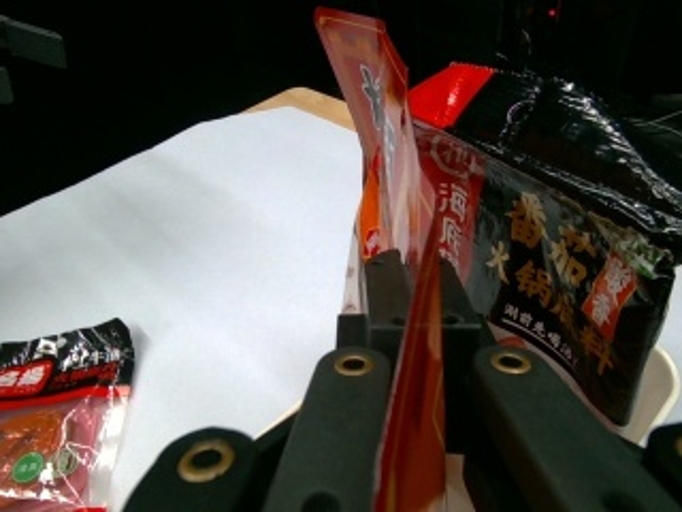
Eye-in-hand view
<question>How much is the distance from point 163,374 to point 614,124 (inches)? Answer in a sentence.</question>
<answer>Taking depth into account, point 163,374 and point 614,124 are 13.1 in apart.</answer>
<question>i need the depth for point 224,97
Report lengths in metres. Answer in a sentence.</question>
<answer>The distance from the camera to point 224,97 is 1.480 m.</answer>
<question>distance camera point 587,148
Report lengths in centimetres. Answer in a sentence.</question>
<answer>The camera sees point 587,148 at a depth of 13.9 cm.</answer>
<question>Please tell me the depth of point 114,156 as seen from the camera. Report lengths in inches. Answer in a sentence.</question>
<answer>The camera sees point 114,156 at a depth of 52.3 in.</answer>
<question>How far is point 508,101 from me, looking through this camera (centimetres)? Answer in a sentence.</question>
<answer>Point 508,101 appears at a camera distance of 16.7 cm.</answer>
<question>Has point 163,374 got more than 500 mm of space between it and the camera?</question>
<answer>Nope.</answer>
